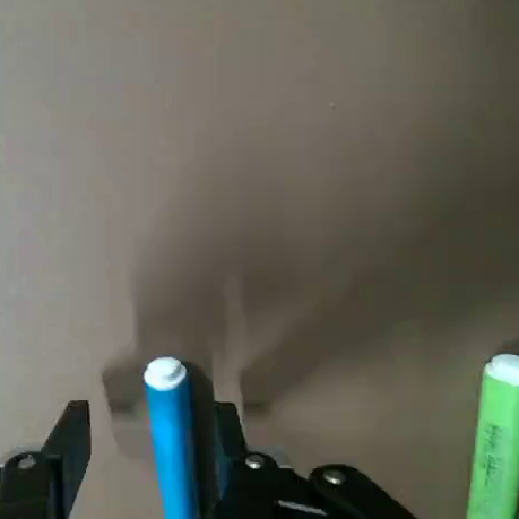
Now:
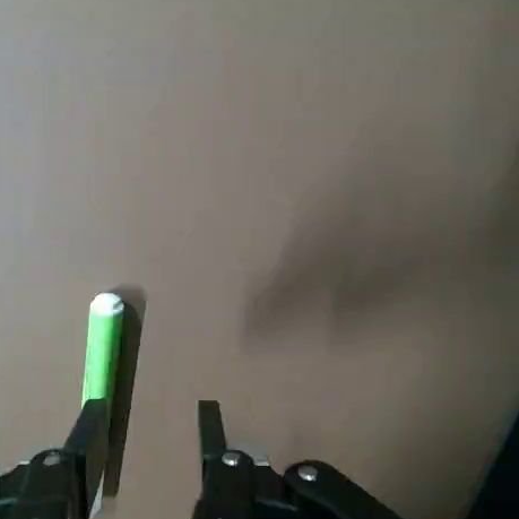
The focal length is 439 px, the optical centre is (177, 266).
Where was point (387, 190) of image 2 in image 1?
out of view
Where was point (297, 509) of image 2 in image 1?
on the gripper
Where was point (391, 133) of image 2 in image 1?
out of view
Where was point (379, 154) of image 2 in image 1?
out of view
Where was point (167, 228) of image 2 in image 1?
out of view
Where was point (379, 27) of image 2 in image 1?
out of view
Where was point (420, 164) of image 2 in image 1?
out of view
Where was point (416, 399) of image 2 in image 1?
out of view
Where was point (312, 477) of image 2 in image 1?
on the gripper
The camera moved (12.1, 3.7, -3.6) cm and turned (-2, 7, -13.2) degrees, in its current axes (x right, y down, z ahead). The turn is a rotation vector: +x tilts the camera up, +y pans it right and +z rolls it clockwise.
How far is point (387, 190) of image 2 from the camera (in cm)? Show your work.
Same point in image 1: out of view, so can't triangulate
Depth: about 19.8 cm
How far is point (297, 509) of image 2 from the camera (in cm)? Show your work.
Same point in image 1: it moves with the camera, so can't triangulate
Depth: about 9.7 cm
